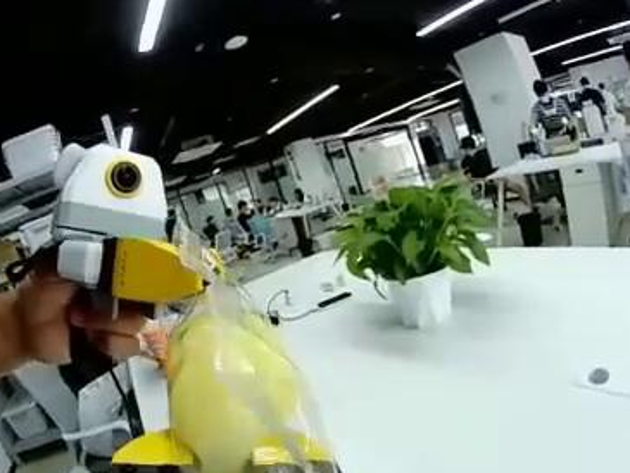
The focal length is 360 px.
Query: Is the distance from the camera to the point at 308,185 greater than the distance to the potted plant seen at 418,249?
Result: Yes
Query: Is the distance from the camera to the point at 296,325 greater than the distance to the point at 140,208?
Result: Yes
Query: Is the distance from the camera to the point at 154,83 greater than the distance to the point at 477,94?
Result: No
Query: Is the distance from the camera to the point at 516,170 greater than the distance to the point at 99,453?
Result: Yes
